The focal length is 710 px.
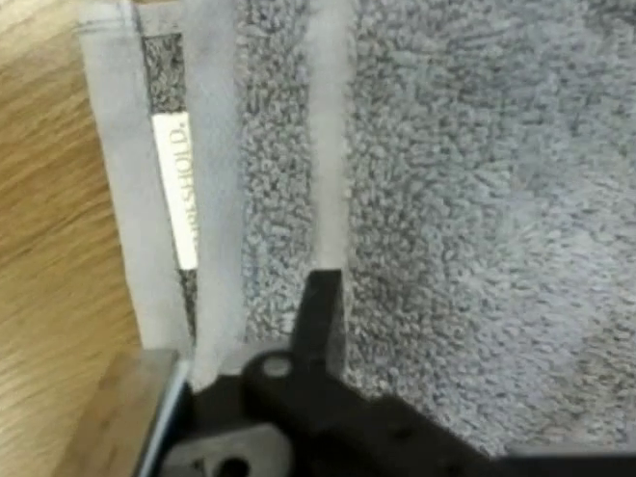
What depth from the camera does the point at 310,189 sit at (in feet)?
0.617

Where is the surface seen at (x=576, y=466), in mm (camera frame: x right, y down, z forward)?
(34, 30, 91)

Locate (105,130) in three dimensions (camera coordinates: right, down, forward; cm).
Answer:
(-5.4, -2.8, 19.2)

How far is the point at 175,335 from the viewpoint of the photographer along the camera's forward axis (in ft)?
0.686

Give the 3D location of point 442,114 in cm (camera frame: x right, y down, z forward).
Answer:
(3.2, -3.2, 17.9)

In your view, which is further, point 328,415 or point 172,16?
point 172,16

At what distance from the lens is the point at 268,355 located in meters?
0.118

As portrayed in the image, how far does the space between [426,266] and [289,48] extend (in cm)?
6.8

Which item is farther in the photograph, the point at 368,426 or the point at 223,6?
the point at 223,6

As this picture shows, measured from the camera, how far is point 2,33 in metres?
0.190

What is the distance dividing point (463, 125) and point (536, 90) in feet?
0.070

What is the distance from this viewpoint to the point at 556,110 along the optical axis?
0.181m

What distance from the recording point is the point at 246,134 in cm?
18.5

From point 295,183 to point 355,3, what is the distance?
48mm

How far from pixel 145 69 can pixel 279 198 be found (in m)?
0.047

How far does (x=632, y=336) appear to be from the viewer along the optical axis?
7.92 inches

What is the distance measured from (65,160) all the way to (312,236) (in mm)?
68

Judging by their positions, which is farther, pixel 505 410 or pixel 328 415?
pixel 505 410

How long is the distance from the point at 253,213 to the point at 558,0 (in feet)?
0.314

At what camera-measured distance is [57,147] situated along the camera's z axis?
198 mm

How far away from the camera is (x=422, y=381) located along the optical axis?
205mm
